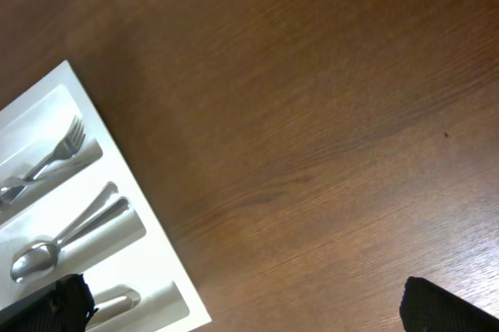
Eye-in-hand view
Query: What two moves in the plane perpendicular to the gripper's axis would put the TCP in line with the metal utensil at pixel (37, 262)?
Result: Left 10.8 inches; down 8.6 inches.
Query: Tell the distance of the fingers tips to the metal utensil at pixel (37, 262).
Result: About 17.5 inches.
